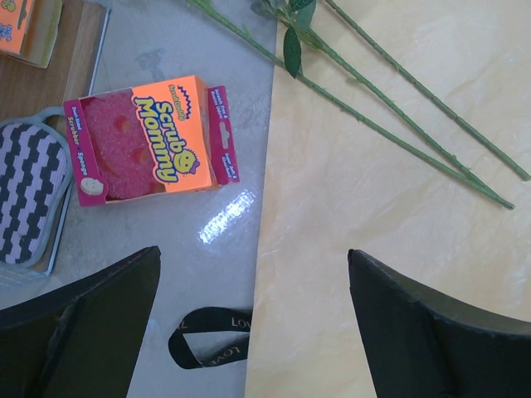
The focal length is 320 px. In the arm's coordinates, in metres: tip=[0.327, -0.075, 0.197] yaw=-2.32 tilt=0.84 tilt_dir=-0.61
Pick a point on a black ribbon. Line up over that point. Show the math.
Black ribbon: at (205, 319)
Where the gripper would land: (287, 223)
Offset right in the picture ≈ -0.084 m
Offset up in the picture ≈ -0.102 m
Picture right, in the arm's axes = (cos(yaw), sin(yaw)) = (cos(-2.32), sin(-2.32)) = (-0.681, -0.732)
Picture up, in the arm's axes = (-sin(yaw), cos(yaw)) = (0.732, -0.681)
Move = offset right × picture right + offset up × picture up = -0.084 × (-0.681, -0.732) + (-0.102) × (0.732, -0.681) = (-0.017, 0.131) m
Target = tip + move = (0.327, -0.075) + (-0.017, 0.131) = (0.310, 0.056) m
Distance to move = √((-0.017)² + 0.131²) = 0.132 m
Lined up before the move (within 0.02 m)? 0.132 ≥ 0.02, so no
